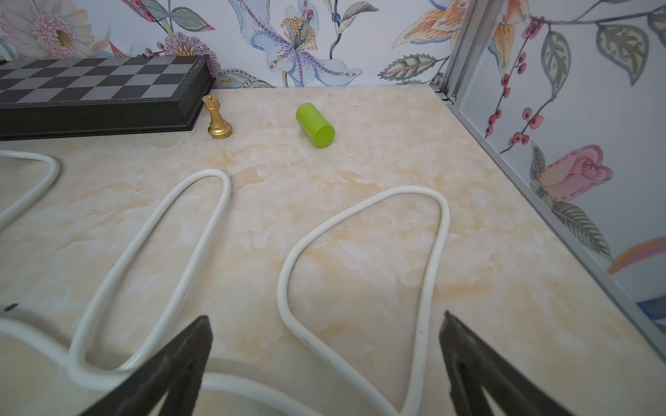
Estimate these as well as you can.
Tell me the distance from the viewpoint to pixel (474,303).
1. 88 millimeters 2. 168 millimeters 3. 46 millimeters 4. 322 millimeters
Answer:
2.
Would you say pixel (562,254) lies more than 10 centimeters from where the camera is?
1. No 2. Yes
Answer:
2.
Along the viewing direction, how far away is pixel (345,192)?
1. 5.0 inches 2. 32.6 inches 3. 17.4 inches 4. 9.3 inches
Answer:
4.
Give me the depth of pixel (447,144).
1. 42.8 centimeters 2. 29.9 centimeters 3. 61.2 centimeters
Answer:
2.
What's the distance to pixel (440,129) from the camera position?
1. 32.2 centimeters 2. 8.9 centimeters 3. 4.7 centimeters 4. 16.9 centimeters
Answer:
1.
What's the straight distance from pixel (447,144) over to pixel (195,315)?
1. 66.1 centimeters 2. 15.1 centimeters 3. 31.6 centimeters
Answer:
3.
